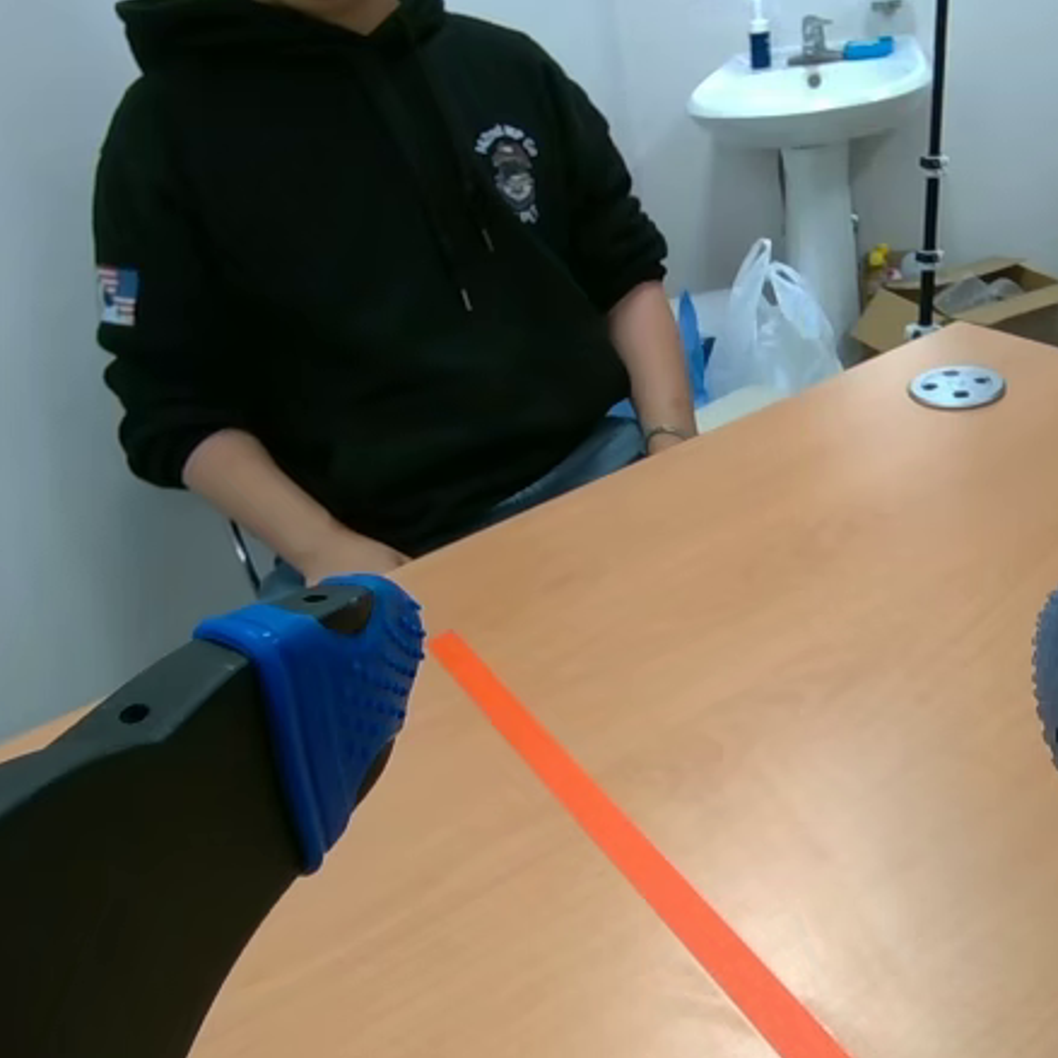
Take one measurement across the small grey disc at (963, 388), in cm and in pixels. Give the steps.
Actual span ≈ 7.5 cm
Endpoints: (912, 388), (1006, 388)
Span in the image = 1006 - 912 = 94 px
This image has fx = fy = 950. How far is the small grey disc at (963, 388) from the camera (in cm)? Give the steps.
Distance = focal length * actual span / span in the image = 950 * 7.5 / 94 = 75.8 cm
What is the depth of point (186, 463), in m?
0.893
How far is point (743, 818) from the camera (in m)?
0.444
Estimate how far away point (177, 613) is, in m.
1.069
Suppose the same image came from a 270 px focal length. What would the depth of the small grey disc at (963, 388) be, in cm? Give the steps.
Distance = focal length * actual span / span in the image = 270 * 7.5 / 94 = 21.5 cm
